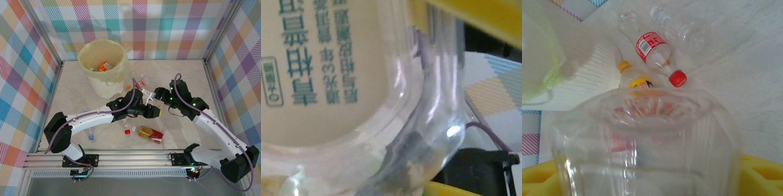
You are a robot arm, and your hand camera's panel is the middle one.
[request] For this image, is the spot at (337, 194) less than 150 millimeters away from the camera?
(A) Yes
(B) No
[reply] A
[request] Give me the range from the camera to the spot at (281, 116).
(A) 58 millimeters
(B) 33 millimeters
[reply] A
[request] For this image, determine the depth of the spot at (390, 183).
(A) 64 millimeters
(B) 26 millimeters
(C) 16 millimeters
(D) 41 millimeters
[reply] A
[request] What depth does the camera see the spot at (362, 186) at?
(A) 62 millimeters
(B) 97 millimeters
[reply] A
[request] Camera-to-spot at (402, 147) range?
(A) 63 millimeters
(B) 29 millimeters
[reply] A
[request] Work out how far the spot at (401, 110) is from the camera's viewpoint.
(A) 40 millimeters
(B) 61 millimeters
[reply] B
